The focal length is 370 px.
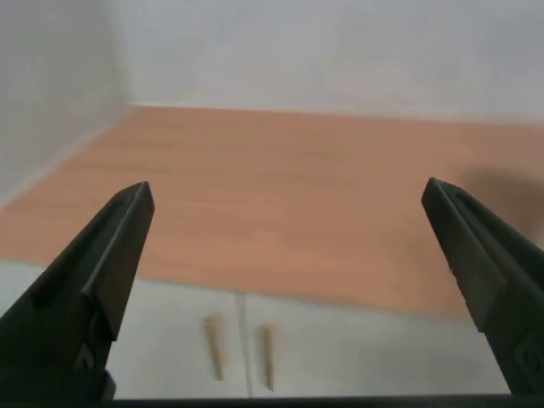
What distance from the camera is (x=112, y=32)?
2.891ft

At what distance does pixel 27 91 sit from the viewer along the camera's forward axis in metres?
0.68

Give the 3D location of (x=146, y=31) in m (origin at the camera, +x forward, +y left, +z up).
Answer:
(0.868, 0.299, 0.411)

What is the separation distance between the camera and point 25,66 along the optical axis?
66.6 cm

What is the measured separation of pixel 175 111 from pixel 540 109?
851mm

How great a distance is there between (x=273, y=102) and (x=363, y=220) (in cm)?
51.4

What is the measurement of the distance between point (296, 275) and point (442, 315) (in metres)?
0.17

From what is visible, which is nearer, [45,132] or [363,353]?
[363,353]

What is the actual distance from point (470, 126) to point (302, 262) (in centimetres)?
55.1

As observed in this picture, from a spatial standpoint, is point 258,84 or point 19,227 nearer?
point 19,227

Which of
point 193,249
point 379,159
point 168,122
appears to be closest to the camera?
point 193,249

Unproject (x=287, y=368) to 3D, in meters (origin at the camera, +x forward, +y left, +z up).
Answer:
(0.574, -0.023, -0.259)

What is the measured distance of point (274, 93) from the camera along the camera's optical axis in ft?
3.02

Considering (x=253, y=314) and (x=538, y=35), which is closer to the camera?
(x=253, y=314)

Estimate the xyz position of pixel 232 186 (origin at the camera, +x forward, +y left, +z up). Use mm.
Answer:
(603, 65, 28)

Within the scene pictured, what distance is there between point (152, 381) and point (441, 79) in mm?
884

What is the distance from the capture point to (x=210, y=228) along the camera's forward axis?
0.52 metres

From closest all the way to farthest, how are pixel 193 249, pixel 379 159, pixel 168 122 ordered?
pixel 193 249 < pixel 379 159 < pixel 168 122

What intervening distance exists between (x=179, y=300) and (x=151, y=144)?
1.234ft

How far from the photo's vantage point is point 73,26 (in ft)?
2.54

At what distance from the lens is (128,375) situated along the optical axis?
67.5 cm

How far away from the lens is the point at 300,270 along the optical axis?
17.58 inches

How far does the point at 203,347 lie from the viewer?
56.4 centimetres
